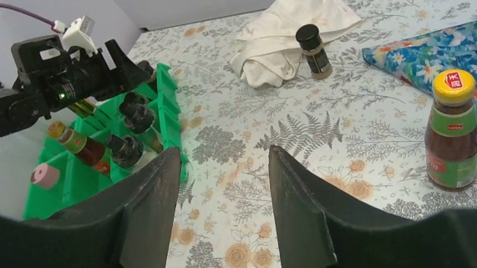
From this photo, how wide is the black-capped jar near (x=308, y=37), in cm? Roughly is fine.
I'd put it at 4 centimeters.
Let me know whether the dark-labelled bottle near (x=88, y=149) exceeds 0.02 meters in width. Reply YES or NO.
YES
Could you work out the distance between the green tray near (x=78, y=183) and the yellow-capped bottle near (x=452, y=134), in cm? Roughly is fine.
I'd say 66 centimeters.
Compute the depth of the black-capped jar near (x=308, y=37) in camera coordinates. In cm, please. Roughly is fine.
Somewhere near 56 centimeters.
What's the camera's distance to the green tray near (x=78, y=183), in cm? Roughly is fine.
Somewhere near 68 centimeters.
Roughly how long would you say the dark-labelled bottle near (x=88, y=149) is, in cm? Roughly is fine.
I'd put the dark-labelled bottle near (x=88, y=149) at 13 centimeters.
